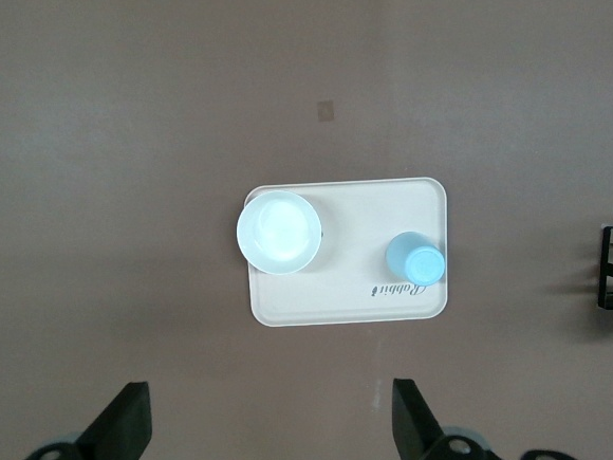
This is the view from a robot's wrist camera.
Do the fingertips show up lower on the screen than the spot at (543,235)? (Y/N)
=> Y.
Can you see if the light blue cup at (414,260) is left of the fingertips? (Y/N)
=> N
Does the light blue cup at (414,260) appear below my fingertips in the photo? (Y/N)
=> N.
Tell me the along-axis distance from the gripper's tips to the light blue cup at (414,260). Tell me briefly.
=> Roughly 38.1 centimetres.
